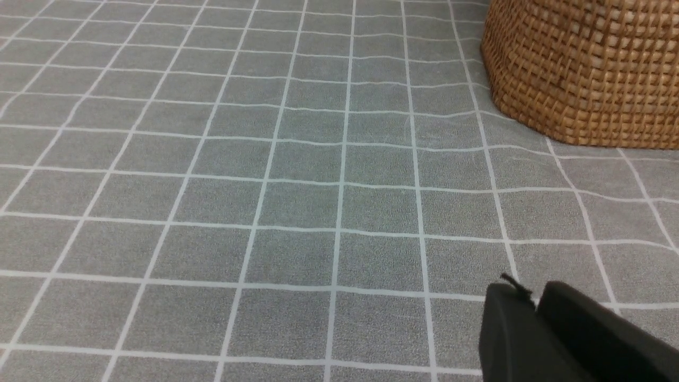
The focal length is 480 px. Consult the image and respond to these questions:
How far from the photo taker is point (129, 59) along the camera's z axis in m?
0.408

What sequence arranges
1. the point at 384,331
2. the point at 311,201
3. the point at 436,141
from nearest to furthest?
1. the point at 384,331
2. the point at 311,201
3. the point at 436,141

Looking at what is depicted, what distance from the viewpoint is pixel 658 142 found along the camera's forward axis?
33.9 cm

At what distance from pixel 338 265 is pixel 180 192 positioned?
0.111 metres

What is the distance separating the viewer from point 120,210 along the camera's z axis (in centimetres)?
28.4

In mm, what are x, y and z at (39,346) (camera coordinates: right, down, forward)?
(-140, 69, 222)

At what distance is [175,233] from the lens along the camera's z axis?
0.274 metres

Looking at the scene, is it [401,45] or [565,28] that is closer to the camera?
[565,28]

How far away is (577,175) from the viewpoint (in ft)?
1.056

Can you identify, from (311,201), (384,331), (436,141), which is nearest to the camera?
(384,331)

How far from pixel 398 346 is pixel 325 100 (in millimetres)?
211

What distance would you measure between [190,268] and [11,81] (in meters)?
0.252

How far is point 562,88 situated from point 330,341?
0.757ft

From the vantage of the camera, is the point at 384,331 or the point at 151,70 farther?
the point at 151,70

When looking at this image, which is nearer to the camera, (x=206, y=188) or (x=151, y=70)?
(x=206, y=188)

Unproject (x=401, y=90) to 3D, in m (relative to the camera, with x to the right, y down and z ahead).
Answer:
(0.047, -0.086, 0.389)

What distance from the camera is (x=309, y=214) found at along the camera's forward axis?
288mm

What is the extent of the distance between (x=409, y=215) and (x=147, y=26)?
325 millimetres

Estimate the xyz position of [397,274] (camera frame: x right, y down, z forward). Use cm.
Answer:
(2.9, 4.2, 25.9)

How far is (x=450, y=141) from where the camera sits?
34.3cm

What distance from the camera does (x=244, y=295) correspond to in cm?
24.6

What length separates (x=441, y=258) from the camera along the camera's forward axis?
268 millimetres

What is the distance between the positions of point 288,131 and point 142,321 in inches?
6.53
